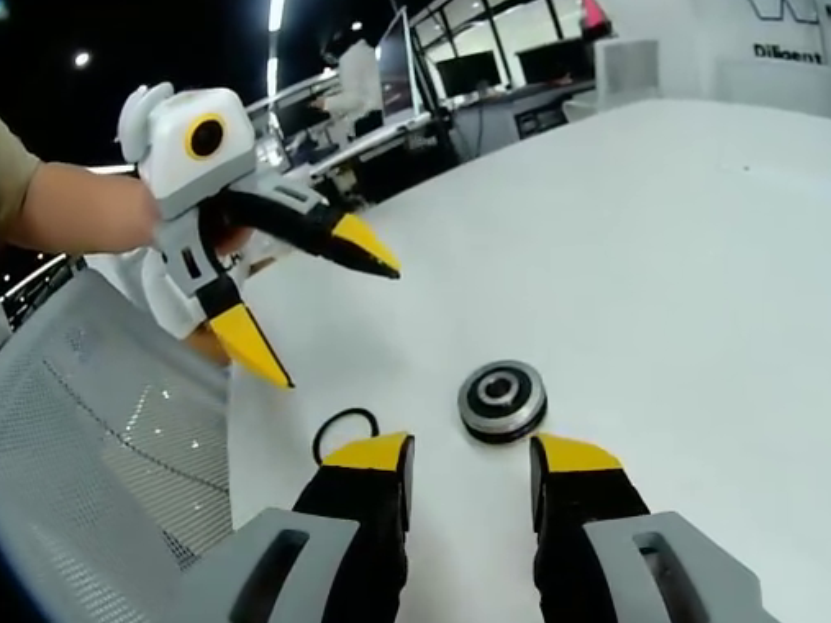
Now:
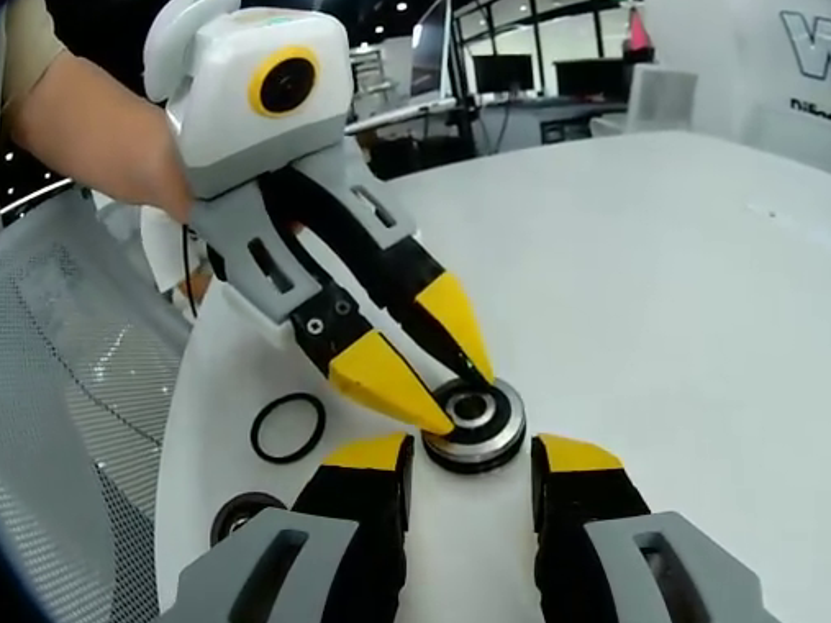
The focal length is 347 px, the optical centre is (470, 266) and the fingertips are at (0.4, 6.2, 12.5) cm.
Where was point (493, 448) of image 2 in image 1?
[520, 418]
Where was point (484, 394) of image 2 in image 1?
[508, 375]
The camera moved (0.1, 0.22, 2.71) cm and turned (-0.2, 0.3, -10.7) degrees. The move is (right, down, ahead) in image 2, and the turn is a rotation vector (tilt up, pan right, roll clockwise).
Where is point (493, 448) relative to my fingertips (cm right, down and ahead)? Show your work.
Match in image 1: (520, 418)
Lens distortion: too large to triangulate
Estimated depth ~ 11.3 cm
Right of the camera ~ 0.8 cm
Down from the camera ~ 6.6 cm
From the fingertips = (right, down, depth) - fingertips = (0.8, 6.6, 11.3) - (0.4, 6.2, 12.5) = (0.4, 0.4, -1.2) cm
Between the fingers? yes
